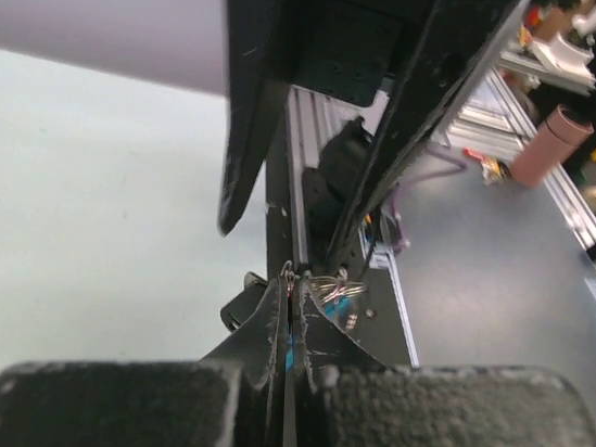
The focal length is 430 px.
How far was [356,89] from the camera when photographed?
0.600 feet

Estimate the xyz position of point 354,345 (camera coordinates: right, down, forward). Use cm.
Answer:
(1.2, 2.5, 8.7)

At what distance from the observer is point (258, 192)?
1.835ft

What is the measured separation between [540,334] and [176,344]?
17.73 inches

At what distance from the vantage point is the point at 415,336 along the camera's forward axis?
47.6 centimetres

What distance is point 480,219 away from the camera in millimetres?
665

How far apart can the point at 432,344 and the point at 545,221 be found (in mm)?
387

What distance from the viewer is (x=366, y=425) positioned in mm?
31

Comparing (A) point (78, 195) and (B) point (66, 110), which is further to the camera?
(B) point (66, 110)

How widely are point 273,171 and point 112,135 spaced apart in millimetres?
214

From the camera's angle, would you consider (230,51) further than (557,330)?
No

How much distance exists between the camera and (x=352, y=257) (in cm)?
51.8

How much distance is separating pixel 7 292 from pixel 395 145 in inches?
15.22

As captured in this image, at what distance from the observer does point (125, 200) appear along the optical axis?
19.01 inches

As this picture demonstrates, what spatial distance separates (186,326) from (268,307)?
0.32 meters

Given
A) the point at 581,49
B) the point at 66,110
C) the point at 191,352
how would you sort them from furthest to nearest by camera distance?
the point at 581,49
the point at 66,110
the point at 191,352

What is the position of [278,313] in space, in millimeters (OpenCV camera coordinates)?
(-5, 23, 108)

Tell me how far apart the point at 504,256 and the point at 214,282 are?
0.43 metres

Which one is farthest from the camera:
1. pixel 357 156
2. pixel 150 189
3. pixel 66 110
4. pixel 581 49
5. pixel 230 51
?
pixel 581 49

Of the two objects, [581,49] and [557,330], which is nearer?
[557,330]

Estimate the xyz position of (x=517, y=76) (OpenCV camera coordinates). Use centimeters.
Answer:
(61.6, -41.3, 120.0)

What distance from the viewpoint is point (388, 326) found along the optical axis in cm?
47.3

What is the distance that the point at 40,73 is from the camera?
58.5cm
